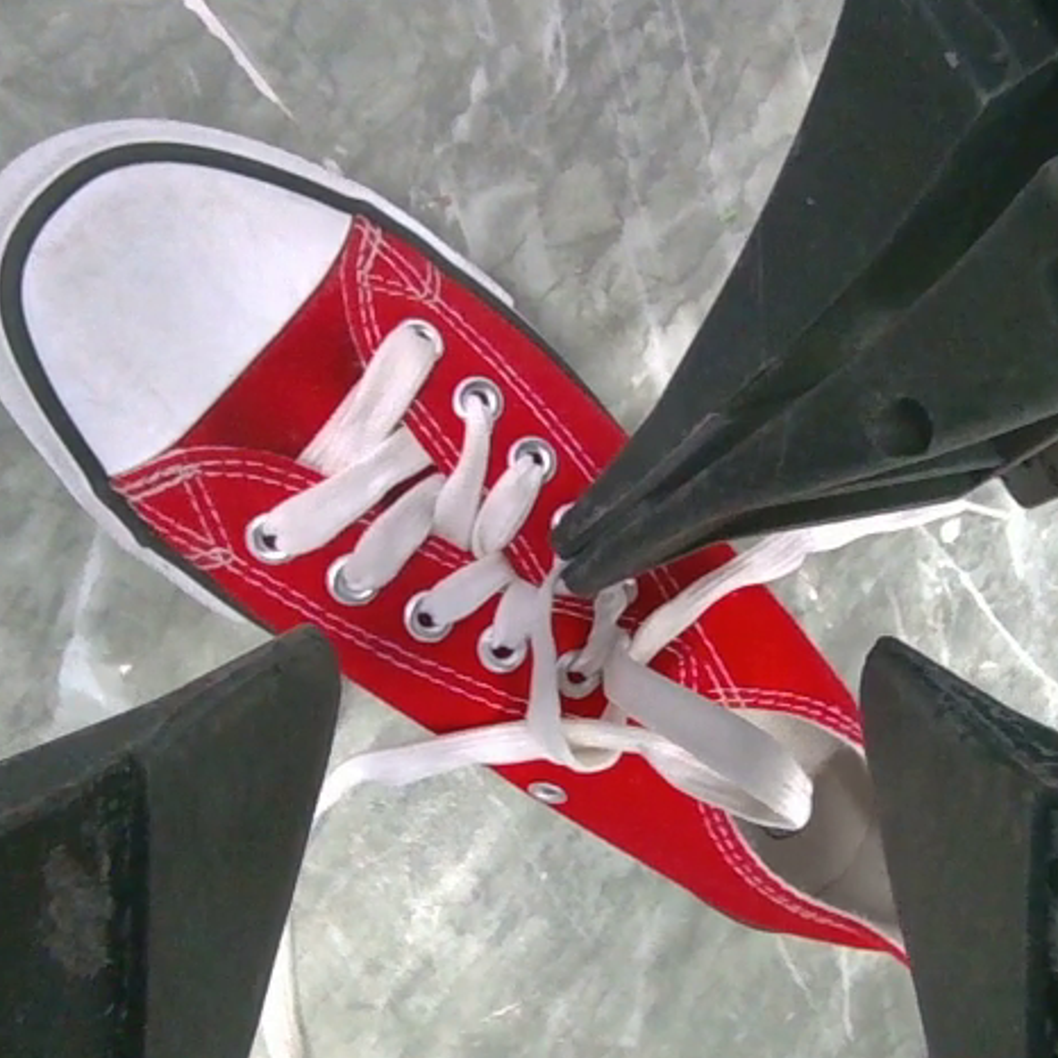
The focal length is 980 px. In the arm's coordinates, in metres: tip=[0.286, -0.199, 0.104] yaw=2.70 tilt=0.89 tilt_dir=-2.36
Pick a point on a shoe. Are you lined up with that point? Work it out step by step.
Shoe: at (287, 393)
Where the gripper would land if it went straight down: (509, 607)
Gap right in the image ≈ -0.040 m
Gap up in the image ≈ 0.041 m
Image right, in the arm's axes = (cos(yaw), sin(yaw)) = (cos(2.70), sin(2.70)) = (-0.904, 0.427)
Image up, in the arm's axes = (-sin(yaw), cos(yaw)) = (-0.427, -0.904)
Move = gap right × image right + gap up × image up = -0.040 × (-0.904, 0.427) + 0.041 × (-0.427, -0.904) = (0.019, -0.054) m
Target = tip + move = (0.286, -0.199) + (0.019, -0.054) = (0.305, -0.253) m
Length of the move = √(0.019² + (-0.054)²) = 0.057 m
Lined up (within 0.02 m)? 0.057 ≥ 0.02, so no
